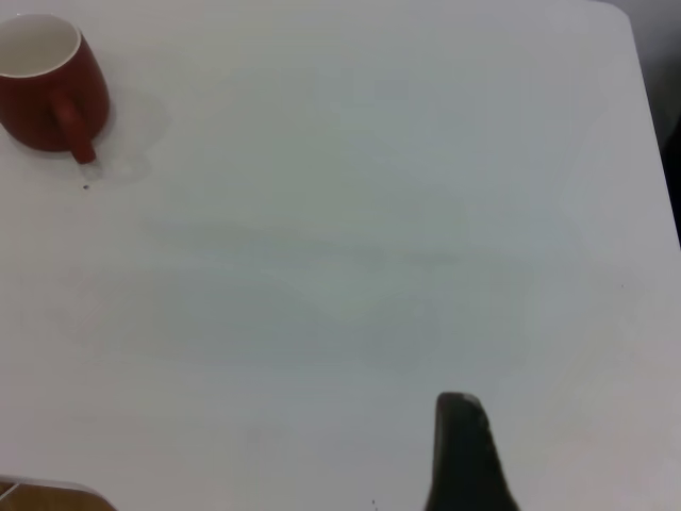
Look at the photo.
the point at (553, 26) distance from viewpoint ... 69 cm
3D distance between the point at (553, 26) and the point at (535, 484) ... 48 cm
Euclidean the point at (636, 463)–the point at (88, 362) ... 40 cm
depth at the point at (636, 463) ... 46 cm
lens-to-point at (602, 409) distance ... 48 cm
the point at (35, 148)–the point at (15, 218) distance ... 7 cm
